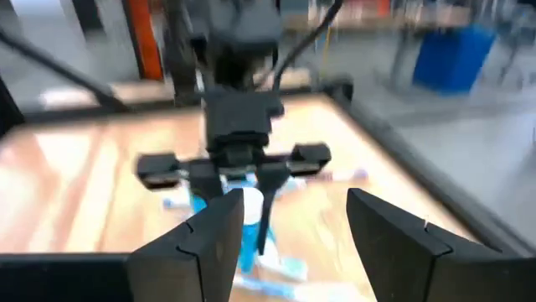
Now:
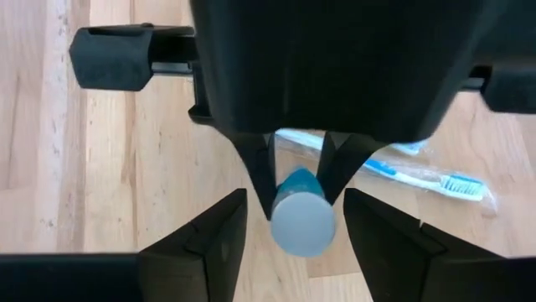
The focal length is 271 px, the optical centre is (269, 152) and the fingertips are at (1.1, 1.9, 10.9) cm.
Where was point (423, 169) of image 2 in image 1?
[307, 287]
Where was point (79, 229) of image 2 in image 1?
out of view
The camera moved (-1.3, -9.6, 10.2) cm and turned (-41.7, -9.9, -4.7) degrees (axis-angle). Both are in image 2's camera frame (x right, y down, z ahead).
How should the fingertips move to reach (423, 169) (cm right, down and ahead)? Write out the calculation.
Match in image 1: (307, 287)
Lens distortion: small
Without the rotation = (307, 287) rotated by (41.7, 9.9, 4.7) degrees = (351, 84)
Parallax in y = 84 - 169 = -85 px
Pixels from centre = 84 - 152 = -68 px
Depth = (focal length * move down - pixels from centre * move ahead) / parallax = (271 * (-9.6) - (-68) * 10.2) / (-85) = (-2601.6 - (-693.6)) / (-85) = -1908 / (-85) = 22.4 cm
Right of the camera = (x - centre x) * depth / focal length = (423 - 269) * 22.4 / 271 = 12.7 cm
Down from the camera = (y - centre y) * depth / focal length = (169 - 152) * 22.4 / 271 = 1.4 cm
Offset = (right, down, depth) - fingertips = (12.7, 1.4, 22.4) - (1.1, 1.9, 10.9) = (11.6, -0.5, 11.5) cm
Would the fingertips close on that exact spot? no
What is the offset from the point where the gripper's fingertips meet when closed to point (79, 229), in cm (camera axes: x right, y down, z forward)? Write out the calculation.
Match in image 1: out of view, so can't triangulate
Depth ≈ 23.0 cm
Right of the camera ≈ -16.3 cm
Down from the camera ≈ 6.7 cm
Offset = (right, down, depth) - fingertips = (-16.3, 6.7, 23.0) - (1.1, 1.9, 10.9) = (-17.4, 4.8, 12.1) cm
Would the fingertips close on that exact spot? no
